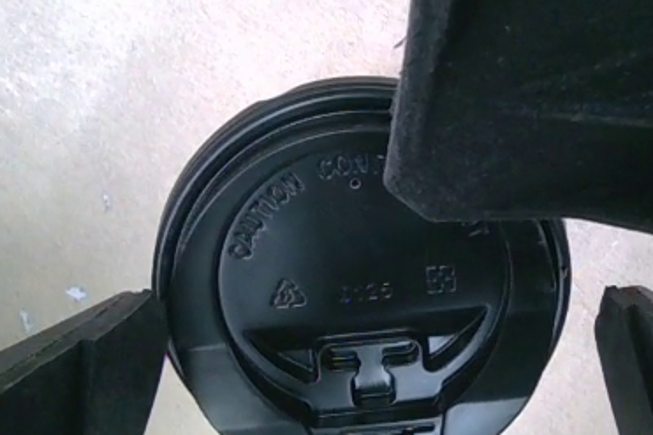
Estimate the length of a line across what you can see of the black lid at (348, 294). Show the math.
Physical span ~ 8.4 cm
Opposite edges: (192, 162), (504, 425)
Apparent span = sqrt((504 - 192)**2 + (425 - 162)**2) = 408 px
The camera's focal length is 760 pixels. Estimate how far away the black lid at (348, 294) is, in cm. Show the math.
Distance = focal length * physical span / apparent span = 760 * 8.4 / 408 = 15.6 cm
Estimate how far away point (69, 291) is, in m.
0.274
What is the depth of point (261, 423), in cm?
15.3
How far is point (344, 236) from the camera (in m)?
0.150
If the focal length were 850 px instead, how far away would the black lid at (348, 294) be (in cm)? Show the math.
Distance = focal length * physical span / apparent span = 850 * 8.4 / 408 = 17.5 cm
